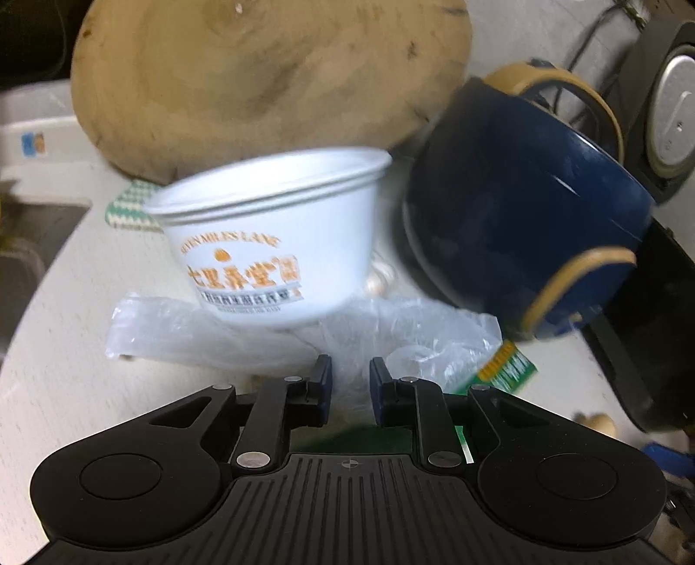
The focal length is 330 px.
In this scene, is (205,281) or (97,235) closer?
(205,281)

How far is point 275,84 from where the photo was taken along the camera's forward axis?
232 millimetres

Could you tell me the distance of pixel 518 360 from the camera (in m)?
0.235

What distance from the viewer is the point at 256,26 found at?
0.667 ft

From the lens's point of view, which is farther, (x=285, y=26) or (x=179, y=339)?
(x=285, y=26)

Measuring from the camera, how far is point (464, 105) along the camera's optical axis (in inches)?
7.97

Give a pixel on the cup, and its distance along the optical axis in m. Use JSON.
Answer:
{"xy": [277, 242], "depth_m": 0.135}

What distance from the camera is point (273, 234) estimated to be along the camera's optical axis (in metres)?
0.132

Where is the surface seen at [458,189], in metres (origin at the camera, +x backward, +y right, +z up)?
(-0.211, 0.076, 0.068)

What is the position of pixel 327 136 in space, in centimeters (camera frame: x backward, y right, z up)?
(-25.9, -1.8, 12.9)

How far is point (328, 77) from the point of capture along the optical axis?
0.766ft

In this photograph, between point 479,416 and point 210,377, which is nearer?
point 479,416

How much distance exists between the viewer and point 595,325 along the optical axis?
0.999 feet

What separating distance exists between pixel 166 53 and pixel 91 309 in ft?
0.748

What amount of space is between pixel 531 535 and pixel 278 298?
13.6cm

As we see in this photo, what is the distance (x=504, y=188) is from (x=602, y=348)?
26.6cm

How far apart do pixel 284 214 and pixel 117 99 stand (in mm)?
260

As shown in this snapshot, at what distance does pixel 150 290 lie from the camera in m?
0.203
